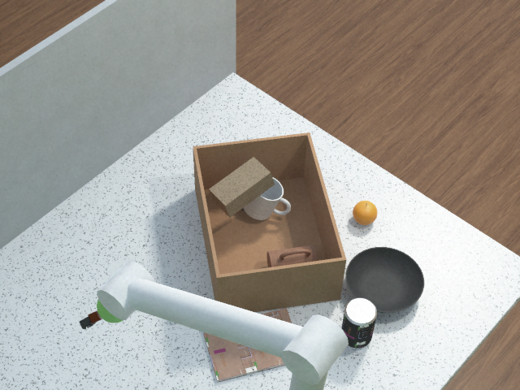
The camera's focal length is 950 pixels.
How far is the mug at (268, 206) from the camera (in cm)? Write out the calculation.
True size ~ 9.5 cm
Edge pixels: (257, 219), (283, 192)
Apparent size = sqrt((283 - 257)**2 + (219 - 192)**2) = 37 px
Distance from the camera = focal length * true size / apparent size = 950 * 9.5 / 37 = 243.9 cm
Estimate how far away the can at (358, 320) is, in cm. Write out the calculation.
True size ~ 12.2 cm
Edge pixels: (354, 347), (363, 298)
Apparent size = sqrt((363 - 354)**2 + (347 - 298)**2) = 50 px
Distance from the camera = focal length * true size / apparent size = 950 * 12.2 / 50 = 231.8 cm
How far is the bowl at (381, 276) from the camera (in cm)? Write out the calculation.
True size ~ 18.5 cm
Edge pixels: (352, 259), (418, 298)
Apparent size = sqrt((418 - 352)**2 + (298 - 259)**2) = 77 px
Distance from the camera = focal length * true size / apparent size = 950 * 18.5 / 77 = 228.2 cm
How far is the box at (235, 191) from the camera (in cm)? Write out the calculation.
True size ~ 14.6 cm
Edge pixels: (218, 204), (266, 169)
Apparent size = sqrt((266 - 218)**2 + (204 - 169)**2) = 59 px
Distance from the camera = focal length * true size / apparent size = 950 * 14.6 / 59 = 235.1 cm
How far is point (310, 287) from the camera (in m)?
2.245
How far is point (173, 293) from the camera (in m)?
1.635
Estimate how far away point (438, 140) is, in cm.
374.9
